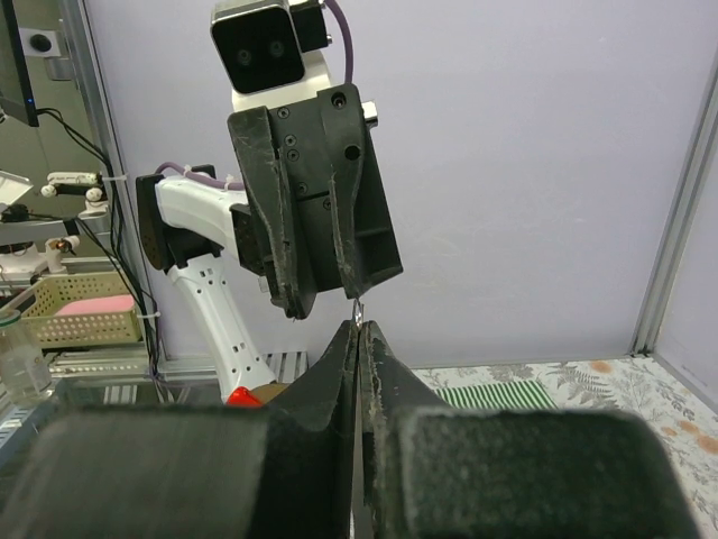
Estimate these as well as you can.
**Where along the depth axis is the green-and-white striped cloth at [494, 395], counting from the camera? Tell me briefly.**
I'd estimate 77.3 cm.

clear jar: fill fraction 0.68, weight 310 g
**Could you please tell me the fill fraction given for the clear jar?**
0.68

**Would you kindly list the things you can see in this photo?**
I can see a white and black robot arm, dark gripper jaws in the foreground, a basket with something pink in it, a clear jar, black cables, a floral-patterned covering, a green-and-white striped cloth and pale wall panels.

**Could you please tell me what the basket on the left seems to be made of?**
It seems to be made of plastic.

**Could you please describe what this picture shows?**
A white robot arm with a black gripper reaches down toward the dark jaws of another gripper in the foreground, in front of pale panels and a table with a floral covering.

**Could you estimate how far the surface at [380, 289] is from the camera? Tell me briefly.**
Maybe 86.4 cm.

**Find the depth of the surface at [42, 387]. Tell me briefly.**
Close to 76.2 cm.

